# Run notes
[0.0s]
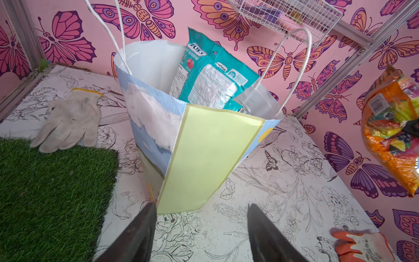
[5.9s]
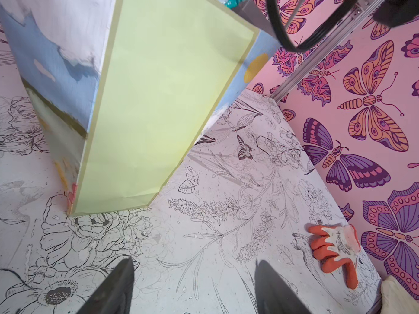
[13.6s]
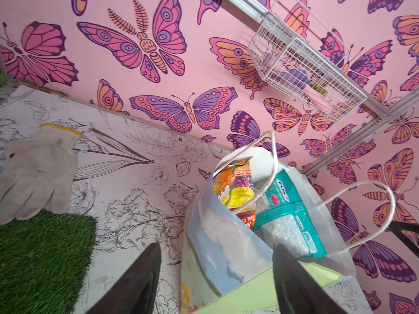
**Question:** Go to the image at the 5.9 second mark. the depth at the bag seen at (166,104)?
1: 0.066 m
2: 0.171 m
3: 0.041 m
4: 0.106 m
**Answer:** 2

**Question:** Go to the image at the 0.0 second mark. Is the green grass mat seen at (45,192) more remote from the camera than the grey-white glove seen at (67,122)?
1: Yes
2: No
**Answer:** 2

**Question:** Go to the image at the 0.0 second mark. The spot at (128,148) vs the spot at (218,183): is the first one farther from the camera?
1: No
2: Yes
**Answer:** 2

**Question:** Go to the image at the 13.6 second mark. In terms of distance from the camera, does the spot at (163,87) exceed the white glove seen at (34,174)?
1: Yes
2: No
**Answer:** 1

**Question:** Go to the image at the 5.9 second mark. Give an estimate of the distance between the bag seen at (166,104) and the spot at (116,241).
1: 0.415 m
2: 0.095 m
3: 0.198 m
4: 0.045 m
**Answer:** 3

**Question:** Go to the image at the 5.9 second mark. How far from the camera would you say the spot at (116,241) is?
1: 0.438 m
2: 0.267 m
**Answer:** 2

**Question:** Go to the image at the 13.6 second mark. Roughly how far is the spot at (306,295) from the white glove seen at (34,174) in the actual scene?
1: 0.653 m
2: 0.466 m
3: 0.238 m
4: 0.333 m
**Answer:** 2

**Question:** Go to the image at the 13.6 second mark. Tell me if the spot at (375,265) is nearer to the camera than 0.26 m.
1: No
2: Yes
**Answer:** 1

